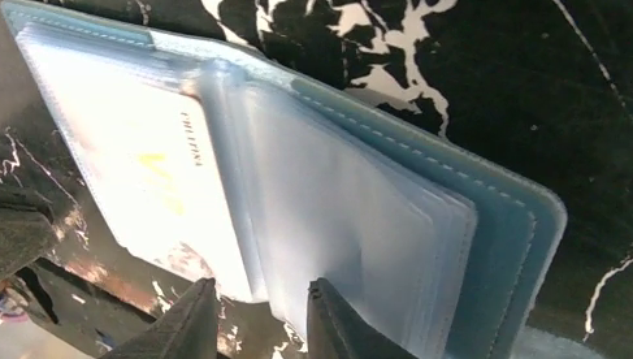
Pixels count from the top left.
The z-distance from the camera to the spot at pixel 445,271 is 5 in.
Between the spot at pixel 321,48 and the spot at pixel 128,306, the one lying at greater depth is the spot at pixel 128,306.
The direct distance between the spot at pixel 260,194 and the spot at pixel 445,271 works out to 2 in.
